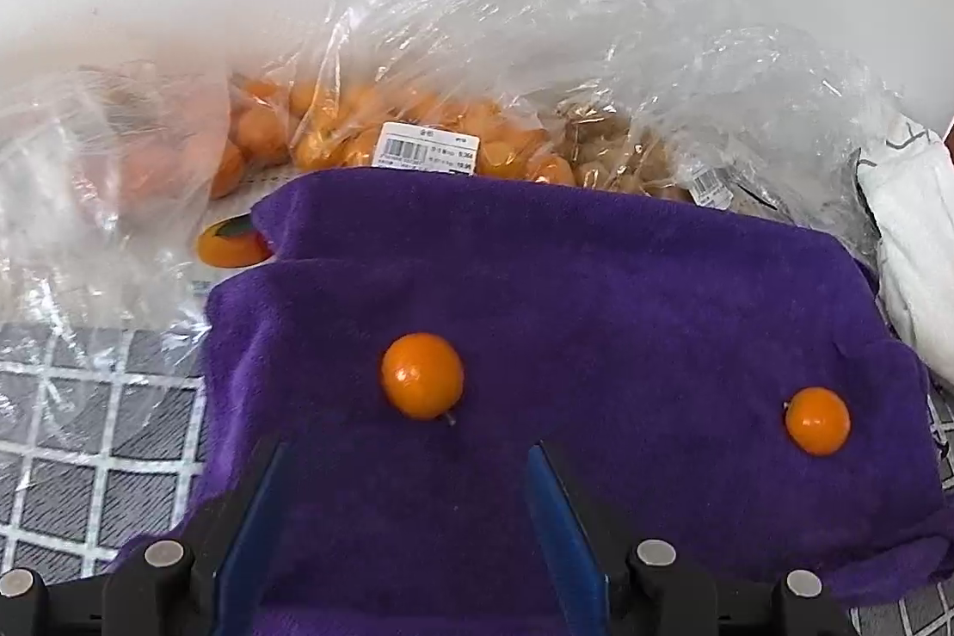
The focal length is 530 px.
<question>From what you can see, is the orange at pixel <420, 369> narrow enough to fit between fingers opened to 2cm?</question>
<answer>No</answer>
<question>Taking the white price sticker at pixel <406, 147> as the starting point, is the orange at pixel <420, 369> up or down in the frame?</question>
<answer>down</answer>
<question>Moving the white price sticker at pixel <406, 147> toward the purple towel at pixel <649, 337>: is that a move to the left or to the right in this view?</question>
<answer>right</answer>
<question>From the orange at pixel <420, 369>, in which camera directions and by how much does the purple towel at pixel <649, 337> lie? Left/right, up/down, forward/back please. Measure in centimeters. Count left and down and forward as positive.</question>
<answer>[-11, -1, 5]</answer>
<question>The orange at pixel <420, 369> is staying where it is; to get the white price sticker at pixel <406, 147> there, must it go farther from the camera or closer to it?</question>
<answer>closer</answer>
